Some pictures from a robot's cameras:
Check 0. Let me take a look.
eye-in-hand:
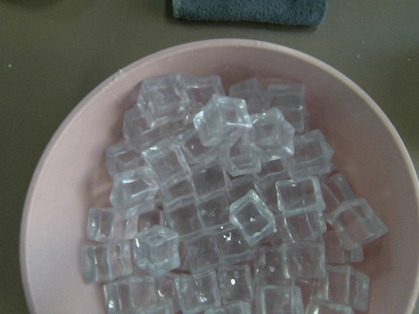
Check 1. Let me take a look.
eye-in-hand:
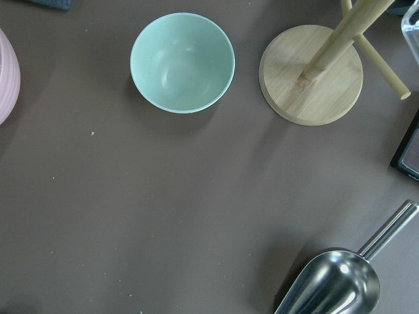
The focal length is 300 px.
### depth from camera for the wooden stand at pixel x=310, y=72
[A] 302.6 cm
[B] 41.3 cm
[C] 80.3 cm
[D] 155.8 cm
[B]

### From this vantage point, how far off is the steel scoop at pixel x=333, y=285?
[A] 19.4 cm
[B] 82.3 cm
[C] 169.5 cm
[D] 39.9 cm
[D]

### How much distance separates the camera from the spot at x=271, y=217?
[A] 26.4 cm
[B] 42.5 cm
[B]

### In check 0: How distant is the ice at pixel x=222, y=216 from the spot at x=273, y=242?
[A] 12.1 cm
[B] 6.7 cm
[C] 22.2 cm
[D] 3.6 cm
[D]

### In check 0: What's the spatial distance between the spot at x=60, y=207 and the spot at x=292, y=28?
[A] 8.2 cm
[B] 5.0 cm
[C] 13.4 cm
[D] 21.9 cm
[D]

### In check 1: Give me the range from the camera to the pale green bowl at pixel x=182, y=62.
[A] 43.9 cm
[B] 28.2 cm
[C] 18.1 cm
[A]

